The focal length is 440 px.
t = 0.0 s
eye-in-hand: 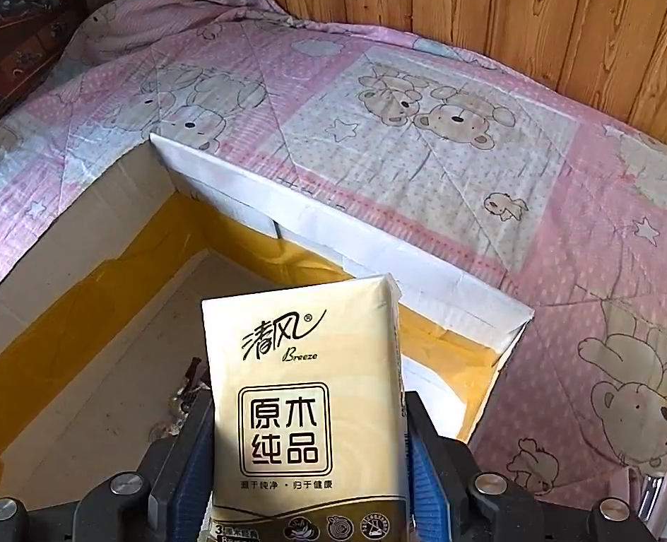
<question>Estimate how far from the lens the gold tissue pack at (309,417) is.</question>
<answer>9.9 centimetres.</answer>
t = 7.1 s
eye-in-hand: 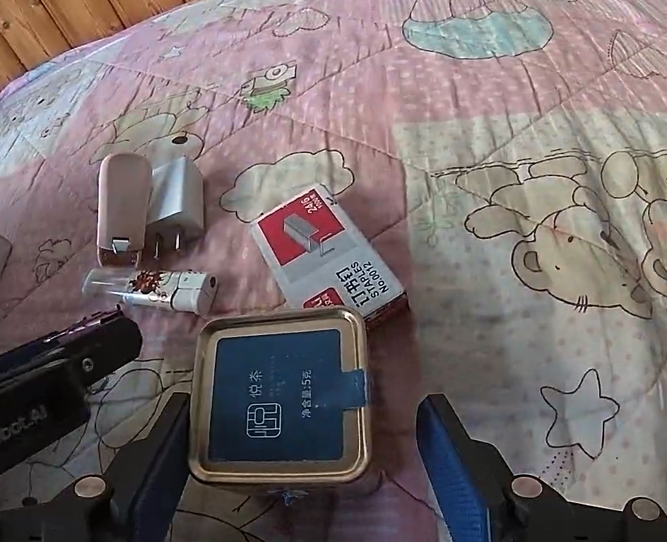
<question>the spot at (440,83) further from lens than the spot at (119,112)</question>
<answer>Nope.</answer>
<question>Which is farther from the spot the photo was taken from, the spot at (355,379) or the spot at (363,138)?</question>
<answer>The spot at (363,138).</answer>
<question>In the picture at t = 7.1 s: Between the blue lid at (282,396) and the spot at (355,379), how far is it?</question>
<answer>1.9 centimetres.</answer>
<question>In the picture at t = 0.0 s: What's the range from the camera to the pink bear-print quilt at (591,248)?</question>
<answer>30.5 centimetres.</answer>
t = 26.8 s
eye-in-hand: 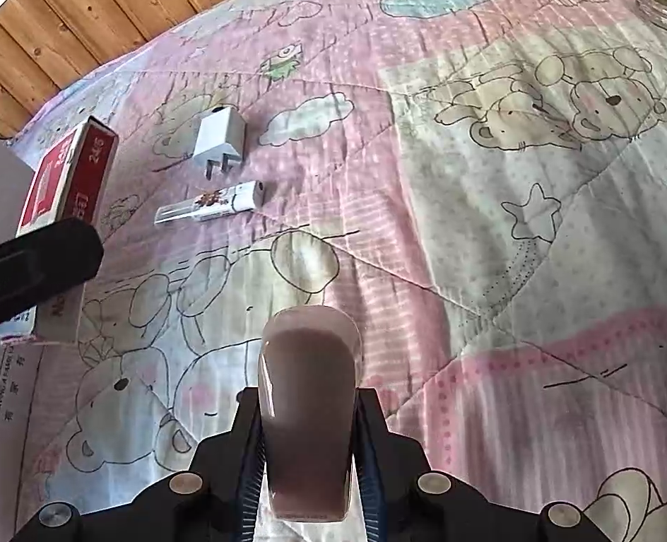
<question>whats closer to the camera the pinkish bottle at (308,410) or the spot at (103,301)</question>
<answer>The pinkish bottle at (308,410).</answer>
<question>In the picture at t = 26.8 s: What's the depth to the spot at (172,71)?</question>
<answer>43.5 centimetres.</answer>
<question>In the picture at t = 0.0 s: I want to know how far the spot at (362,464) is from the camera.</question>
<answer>9.3 centimetres.</answer>
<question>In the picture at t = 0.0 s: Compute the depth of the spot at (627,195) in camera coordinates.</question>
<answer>33.1 centimetres.</answer>
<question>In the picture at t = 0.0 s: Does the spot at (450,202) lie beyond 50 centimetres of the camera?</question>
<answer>Nope.</answer>
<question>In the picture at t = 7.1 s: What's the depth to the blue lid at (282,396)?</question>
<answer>10.5 centimetres.</answer>
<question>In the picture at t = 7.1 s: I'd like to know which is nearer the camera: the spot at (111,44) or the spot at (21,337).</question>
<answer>The spot at (21,337).</answer>
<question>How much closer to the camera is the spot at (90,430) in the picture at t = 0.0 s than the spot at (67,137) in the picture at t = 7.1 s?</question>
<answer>6.9 centimetres.</answer>
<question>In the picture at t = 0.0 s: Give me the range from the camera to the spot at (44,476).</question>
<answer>23.7 centimetres.</answer>
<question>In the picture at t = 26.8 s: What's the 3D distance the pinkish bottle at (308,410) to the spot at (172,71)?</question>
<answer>46.1 centimetres.</answer>
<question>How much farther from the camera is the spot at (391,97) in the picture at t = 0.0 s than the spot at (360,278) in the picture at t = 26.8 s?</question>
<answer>21.3 centimetres.</answer>
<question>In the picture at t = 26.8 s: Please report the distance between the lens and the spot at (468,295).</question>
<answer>17.9 centimetres.</answer>
